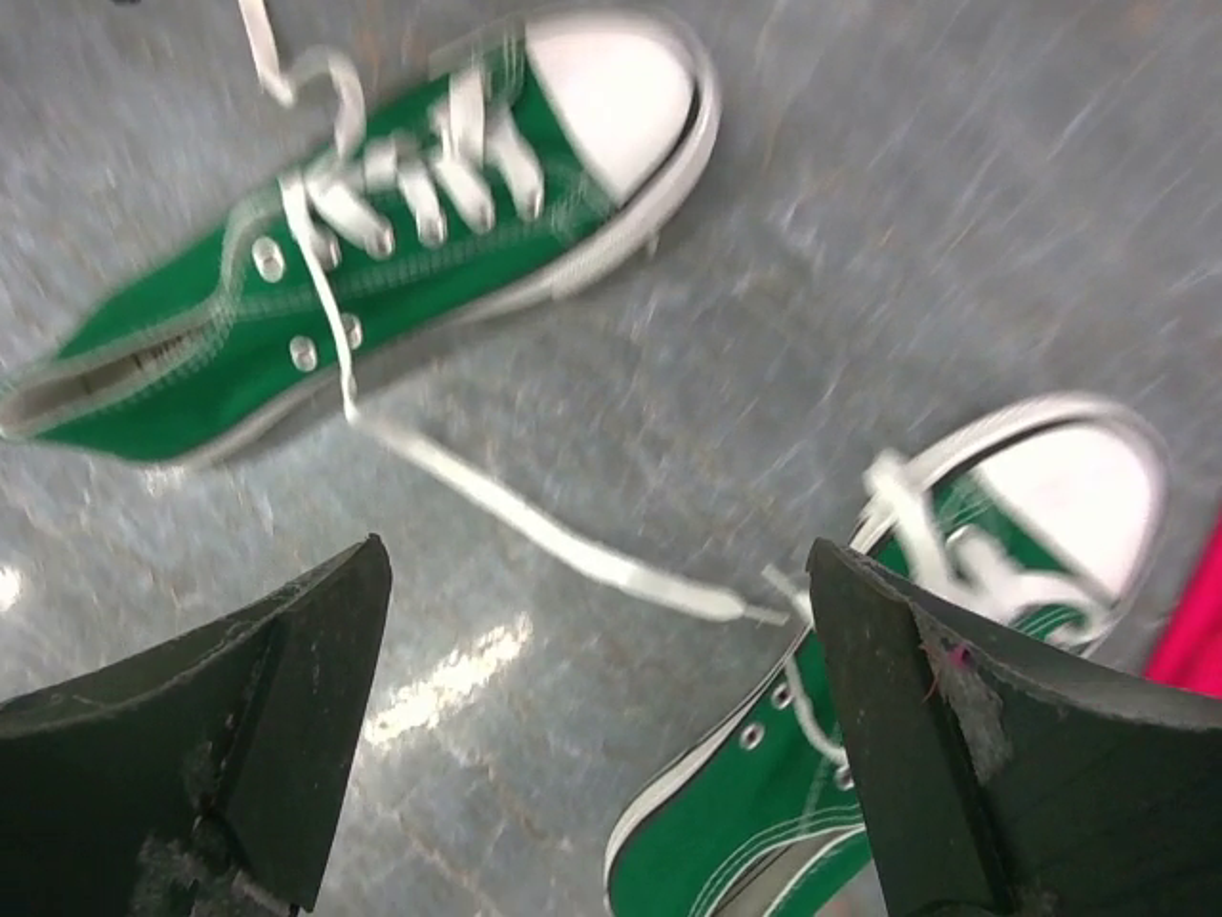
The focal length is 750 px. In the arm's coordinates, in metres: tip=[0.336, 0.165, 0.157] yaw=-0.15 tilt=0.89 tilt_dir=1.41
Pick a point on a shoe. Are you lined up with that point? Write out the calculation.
Shoe: pixel (1024, 520)
Where the gripper would land if lowered vertically: (595, 521)
Offset right in the picture ≈ 0.145 m
Offset up in the picture ≈ 0.002 m
Picture right, in the arm's axes = (cos(yaw), sin(yaw)) = (cos(-0.15), sin(-0.15)) = (0.989, -0.149)
Picture up, in the arm's axes = (-sin(yaw), cos(yaw)) = (0.149, 0.989)
Move = offset right × picture right + offset up × picture up = 0.145 × (0.989, -0.149) + 0.002 × (0.149, 0.989) = (0.144, -0.020) m
Target = tip + move = (0.336, 0.165) + (0.144, -0.020) = (0.480, 0.145) m
Length of the move = √(0.144² + (-0.020)²) = 0.145 m
Lined up (within 0.02 m)? 0.145 ≥ 0.02, so no
